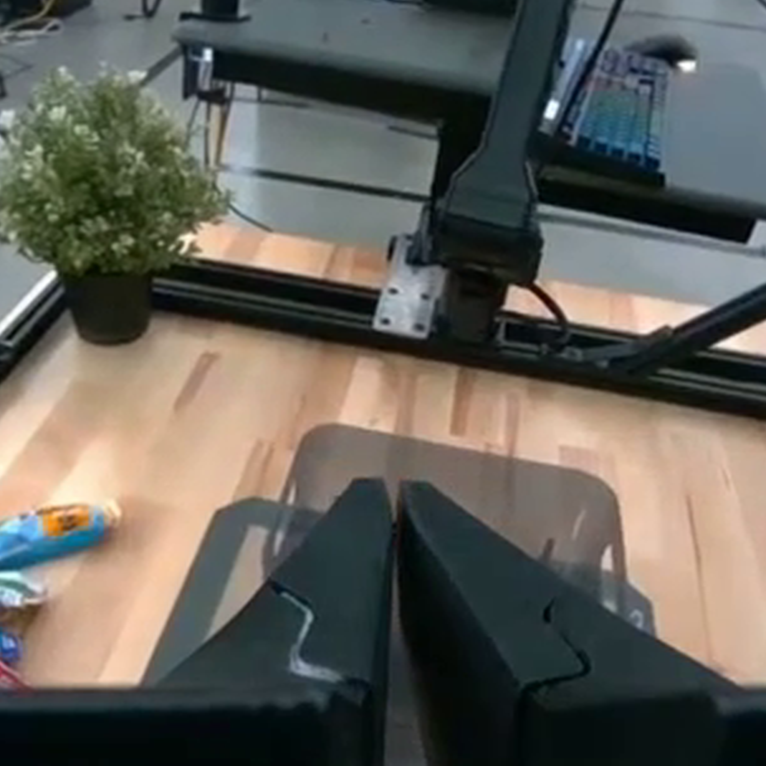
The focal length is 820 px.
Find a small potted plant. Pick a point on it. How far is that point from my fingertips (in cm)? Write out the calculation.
Where the fingertips would meet: at (394, 515), depth ≈ 11.0 cm
Small potted plant: at (104, 175), depth ≈ 58.3 cm
Ahead = object depth - fingertip depth = 58.3 - 11.0 = 47.3 cm
Right of the fingertips ≈ -16.2 cm
Down from the fingertips ≈ -15.9 cm
Straight-line distance = √(ahead² + right² + down²) = √(47.3² + (-16.2)² + (-15.9)²) = 52.5 cm
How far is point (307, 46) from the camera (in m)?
0.97
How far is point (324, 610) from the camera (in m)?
0.07
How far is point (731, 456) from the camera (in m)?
0.65
